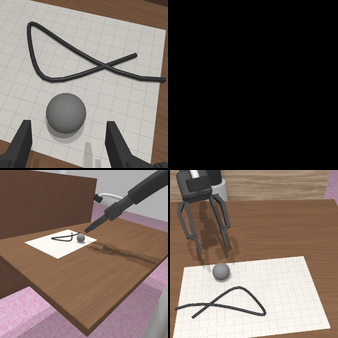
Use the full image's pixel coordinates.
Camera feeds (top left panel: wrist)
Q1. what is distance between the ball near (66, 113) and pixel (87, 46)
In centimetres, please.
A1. 11.7

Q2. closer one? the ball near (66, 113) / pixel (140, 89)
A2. ball near (66, 113)

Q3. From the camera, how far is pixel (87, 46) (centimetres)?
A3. 25.6

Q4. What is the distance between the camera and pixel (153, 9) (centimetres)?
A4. 29.2

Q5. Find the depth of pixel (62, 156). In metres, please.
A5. 0.196

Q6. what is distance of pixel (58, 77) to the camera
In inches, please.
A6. 9.0

